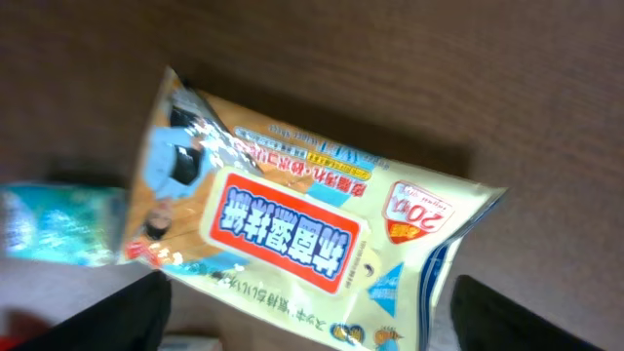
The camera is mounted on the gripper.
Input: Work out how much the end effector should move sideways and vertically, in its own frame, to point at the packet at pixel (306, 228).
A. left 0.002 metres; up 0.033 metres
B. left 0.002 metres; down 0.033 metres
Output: B
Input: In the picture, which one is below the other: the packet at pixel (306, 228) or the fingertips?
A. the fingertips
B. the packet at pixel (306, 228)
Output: A
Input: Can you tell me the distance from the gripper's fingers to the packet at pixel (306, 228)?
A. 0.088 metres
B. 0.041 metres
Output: A
